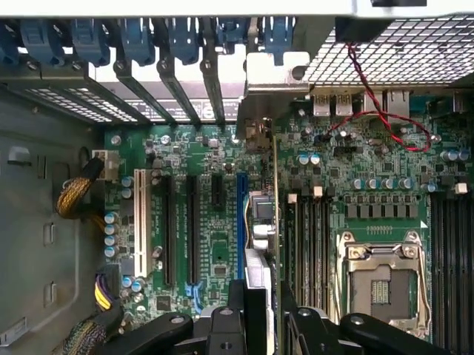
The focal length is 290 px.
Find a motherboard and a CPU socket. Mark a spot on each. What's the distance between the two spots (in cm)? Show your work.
Motherboard: pixel (220, 258), depth ≈ 24.3 cm
CPU socket: pixel (381, 285), depth ≈ 24.4 cm
Gap across the image ≈ 13.8 cm
Depth gap = 24.4 - 24.3 = 0.1 cm
Total distance = sqrt(gap across the image^2 + depth gap^2) = sqrt(13.8^2 + 0.1^2) = 13.8 cm
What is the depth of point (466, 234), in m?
0.244
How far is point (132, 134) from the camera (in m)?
0.245
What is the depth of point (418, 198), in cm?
24.5
